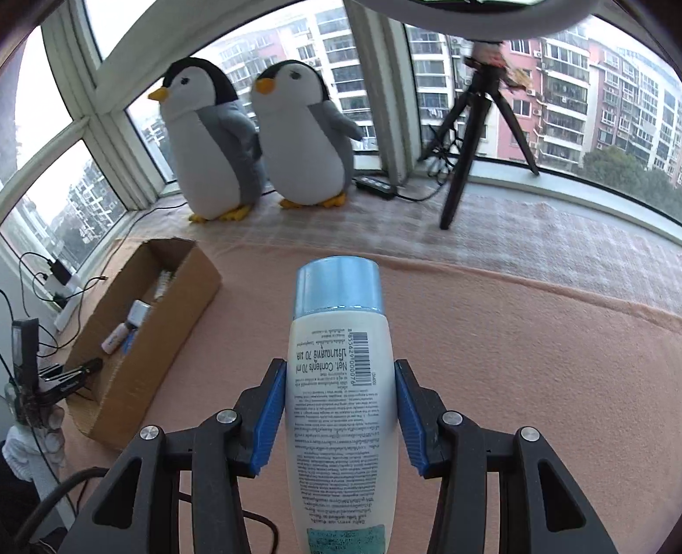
How far into the scene is the spot at column 400, row 94, counting from the camera?
Answer: around 0.286 m
The spot at column 326, row 437 is how far from the camera?
Answer: around 0.081 m
I'd like the distance from the camera to the spot at column 547, row 307.
Answer: around 0.200 m
What's the camera depth reading for the spot at column 209, row 198?
Answer: around 0.403 m
Let me know the depth of the spot at column 269, row 471.
Answer: around 0.167 m
Say which is more distant from the camera: the spot at column 504, row 312 or the spot at column 336, row 160.
Answer: the spot at column 336, row 160
what is distance between the spot at column 547, row 307 and the spot at column 326, row 437
Answer: around 0.236 m
